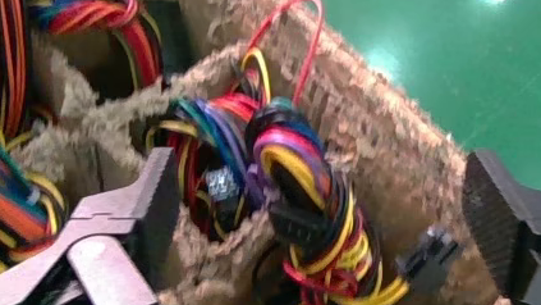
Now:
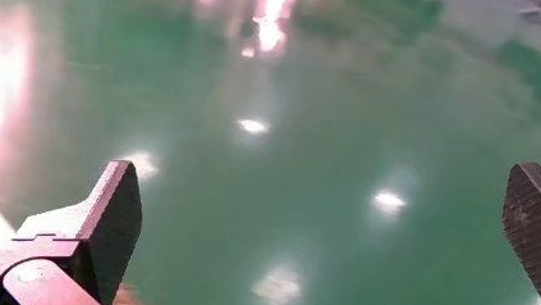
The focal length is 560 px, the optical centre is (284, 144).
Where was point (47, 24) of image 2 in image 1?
out of view
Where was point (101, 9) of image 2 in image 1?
out of view
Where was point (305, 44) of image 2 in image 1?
out of view
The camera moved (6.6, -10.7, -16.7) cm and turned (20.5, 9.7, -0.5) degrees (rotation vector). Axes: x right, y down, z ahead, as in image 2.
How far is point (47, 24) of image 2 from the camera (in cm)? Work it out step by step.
Same point in image 1: out of view, so can't triangulate
Estimated depth ≈ 291.0 cm
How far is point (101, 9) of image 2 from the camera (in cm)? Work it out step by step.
Same point in image 1: out of view, so can't triangulate
Estimated depth ≈ 323.6 cm
